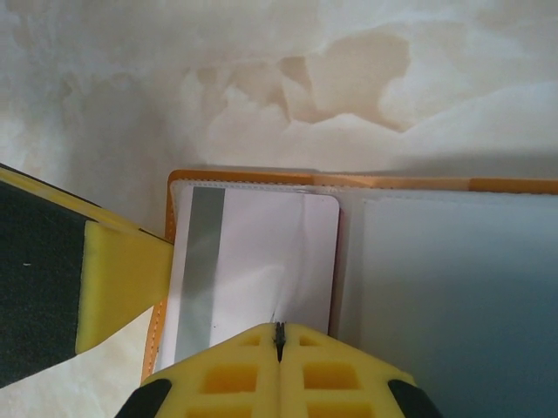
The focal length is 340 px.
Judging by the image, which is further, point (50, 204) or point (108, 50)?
point (108, 50)

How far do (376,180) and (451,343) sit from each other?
43mm

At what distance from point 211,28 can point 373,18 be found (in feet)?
0.200

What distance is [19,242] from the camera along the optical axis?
3.09 inches

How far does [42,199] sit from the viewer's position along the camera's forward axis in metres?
0.081

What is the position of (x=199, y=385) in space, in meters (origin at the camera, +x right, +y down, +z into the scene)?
(-0.015, 0.032, 0.064)

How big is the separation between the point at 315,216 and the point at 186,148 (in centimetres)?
6.1

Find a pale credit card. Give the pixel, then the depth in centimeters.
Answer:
[262,252], 10.1 centimeters

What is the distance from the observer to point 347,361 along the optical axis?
0.070 m

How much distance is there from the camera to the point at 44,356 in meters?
0.083

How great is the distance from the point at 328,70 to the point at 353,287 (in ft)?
0.208

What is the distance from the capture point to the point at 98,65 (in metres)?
0.160

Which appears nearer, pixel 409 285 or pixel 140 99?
pixel 409 285

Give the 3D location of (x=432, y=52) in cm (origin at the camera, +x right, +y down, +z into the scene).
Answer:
(3.9, -4.1, 8.7)

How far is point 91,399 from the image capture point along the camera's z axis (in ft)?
0.496

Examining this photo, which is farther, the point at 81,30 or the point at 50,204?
the point at 81,30

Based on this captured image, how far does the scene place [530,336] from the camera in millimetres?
72

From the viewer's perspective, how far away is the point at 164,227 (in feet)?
0.436
